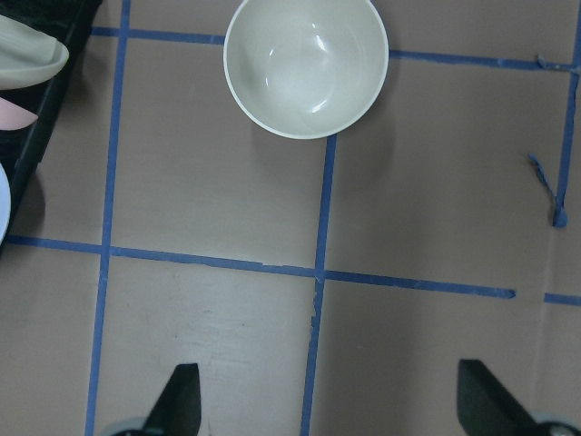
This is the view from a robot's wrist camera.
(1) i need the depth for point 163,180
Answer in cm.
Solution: 46.3
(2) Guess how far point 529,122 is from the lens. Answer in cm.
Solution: 43.9
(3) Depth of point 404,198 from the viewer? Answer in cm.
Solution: 44.8
